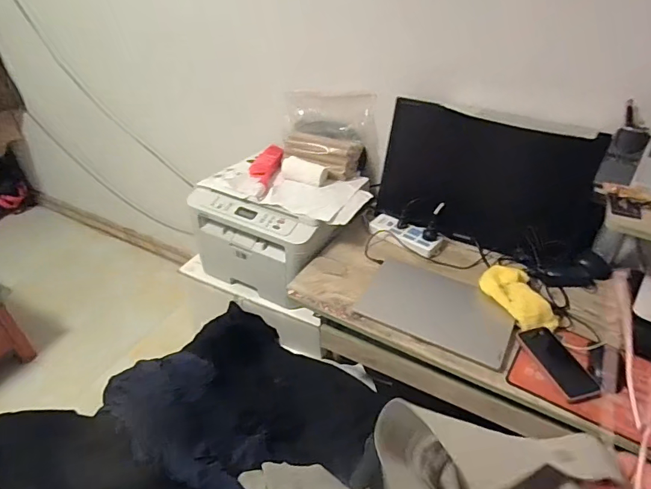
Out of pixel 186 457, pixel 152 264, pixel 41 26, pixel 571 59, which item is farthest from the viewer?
pixel 152 264

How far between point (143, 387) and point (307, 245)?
45.5cm

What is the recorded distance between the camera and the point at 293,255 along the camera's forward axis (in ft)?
3.496

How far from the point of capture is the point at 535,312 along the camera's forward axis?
0.884 metres

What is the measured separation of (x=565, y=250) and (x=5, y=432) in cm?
114.3

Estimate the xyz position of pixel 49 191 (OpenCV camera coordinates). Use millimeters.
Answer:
(-1315, -250, 2111)

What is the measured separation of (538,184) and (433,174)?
24.6cm

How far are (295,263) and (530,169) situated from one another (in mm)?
602

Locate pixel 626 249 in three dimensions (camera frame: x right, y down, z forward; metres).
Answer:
(0.703, 0.012, 1.039)

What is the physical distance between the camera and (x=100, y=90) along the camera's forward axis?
62.85 inches

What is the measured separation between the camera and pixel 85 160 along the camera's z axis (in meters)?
1.843

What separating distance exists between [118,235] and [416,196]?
4.813 feet

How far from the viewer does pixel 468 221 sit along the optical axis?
109.9 centimetres

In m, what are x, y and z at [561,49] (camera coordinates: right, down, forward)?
(0.523, -0.432, 0.983)

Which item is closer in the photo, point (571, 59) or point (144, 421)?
point (144, 421)

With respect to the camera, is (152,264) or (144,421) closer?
(144,421)

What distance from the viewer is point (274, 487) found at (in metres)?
0.762

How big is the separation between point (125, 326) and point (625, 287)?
5.438 ft

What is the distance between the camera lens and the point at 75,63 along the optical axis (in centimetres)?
156.6

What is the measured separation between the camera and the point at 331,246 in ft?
3.750

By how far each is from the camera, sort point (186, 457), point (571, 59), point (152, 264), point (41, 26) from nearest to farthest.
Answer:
point (186, 457) → point (571, 59) → point (41, 26) → point (152, 264)

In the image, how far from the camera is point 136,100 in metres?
1.598
